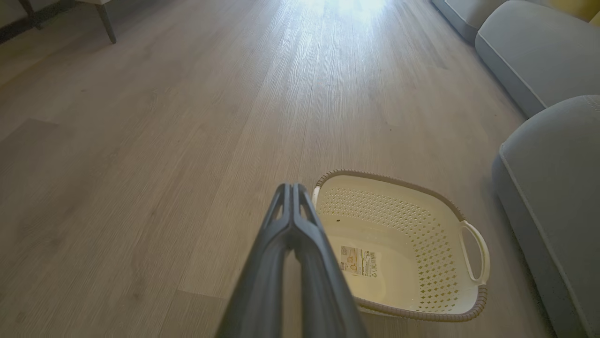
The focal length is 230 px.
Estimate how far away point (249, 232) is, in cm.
50.2
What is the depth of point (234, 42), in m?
1.016
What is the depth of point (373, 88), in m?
0.968
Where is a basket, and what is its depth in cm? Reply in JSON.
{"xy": [403, 221], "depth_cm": 51.9}
